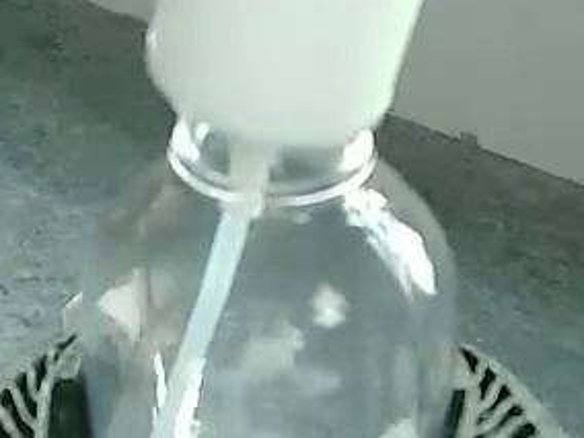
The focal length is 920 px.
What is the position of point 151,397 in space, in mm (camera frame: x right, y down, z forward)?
(-14, 18, 95)

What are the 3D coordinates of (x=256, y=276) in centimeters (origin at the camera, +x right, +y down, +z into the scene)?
(-0.3, 0.5, 8.6)

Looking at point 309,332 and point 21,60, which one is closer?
point 309,332

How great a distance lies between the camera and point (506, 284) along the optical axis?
1.225ft

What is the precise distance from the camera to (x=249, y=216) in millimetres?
85

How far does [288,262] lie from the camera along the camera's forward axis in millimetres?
85

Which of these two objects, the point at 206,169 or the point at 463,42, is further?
the point at 463,42

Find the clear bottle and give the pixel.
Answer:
(276,299)

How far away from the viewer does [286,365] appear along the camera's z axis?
87mm

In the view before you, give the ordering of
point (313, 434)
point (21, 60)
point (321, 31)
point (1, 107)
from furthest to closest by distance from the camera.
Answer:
point (21, 60) → point (1, 107) → point (313, 434) → point (321, 31)

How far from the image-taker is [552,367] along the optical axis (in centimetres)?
34.0

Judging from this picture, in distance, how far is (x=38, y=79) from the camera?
40.6 centimetres

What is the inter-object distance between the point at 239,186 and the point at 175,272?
0.039ft

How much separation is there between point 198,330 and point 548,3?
373 mm

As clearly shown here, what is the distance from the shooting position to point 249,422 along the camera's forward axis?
8.9 centimetres

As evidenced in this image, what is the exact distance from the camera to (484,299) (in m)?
0.362

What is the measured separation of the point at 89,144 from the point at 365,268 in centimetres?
30.2

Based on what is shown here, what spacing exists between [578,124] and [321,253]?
38.8cm
